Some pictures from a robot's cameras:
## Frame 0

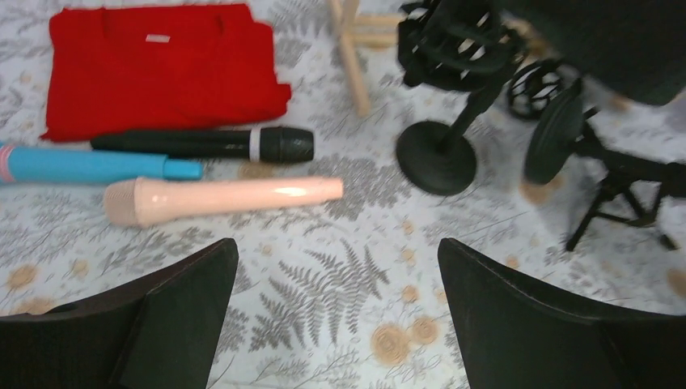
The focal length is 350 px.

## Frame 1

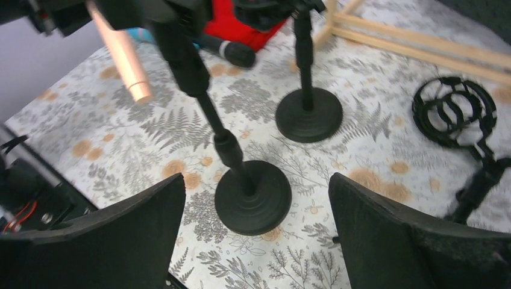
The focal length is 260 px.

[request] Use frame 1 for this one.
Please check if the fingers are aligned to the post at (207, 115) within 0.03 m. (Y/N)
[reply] N.
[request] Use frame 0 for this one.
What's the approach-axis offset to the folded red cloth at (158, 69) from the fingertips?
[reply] That'd be 0.295 m.
